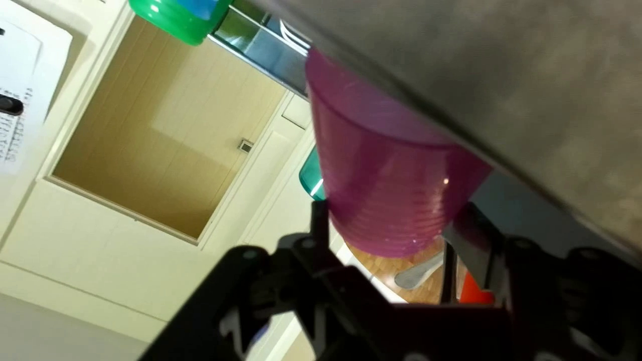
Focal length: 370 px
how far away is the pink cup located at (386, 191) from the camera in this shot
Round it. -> 0.12 m or so.
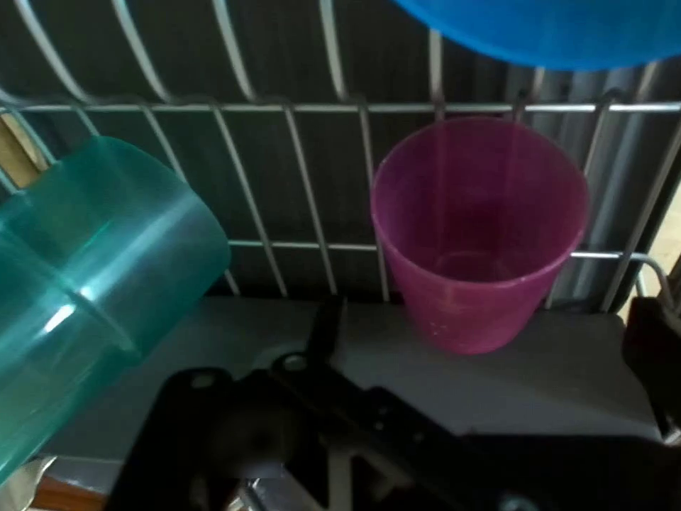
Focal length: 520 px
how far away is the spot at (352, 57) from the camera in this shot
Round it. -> 0.20 m or so.
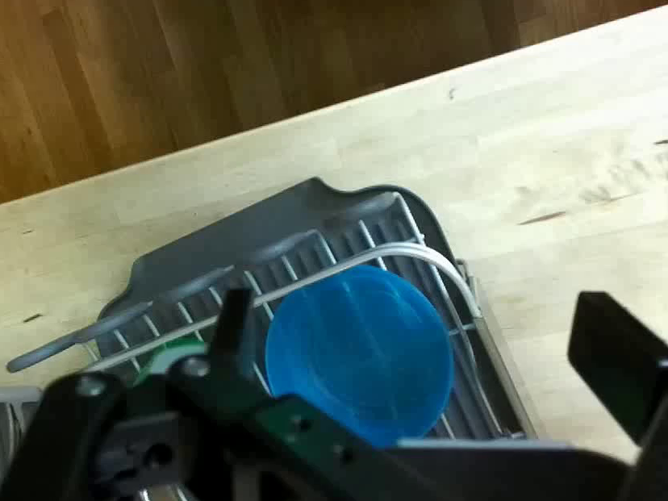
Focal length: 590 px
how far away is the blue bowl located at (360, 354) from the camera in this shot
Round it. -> 0.42 m or so.
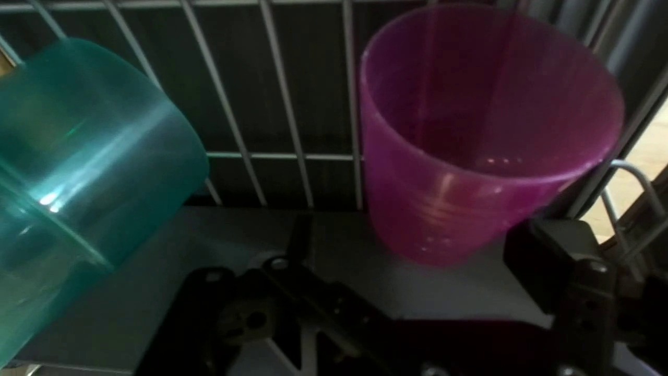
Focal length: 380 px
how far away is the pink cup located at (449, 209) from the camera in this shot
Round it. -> 0.12 m or so.
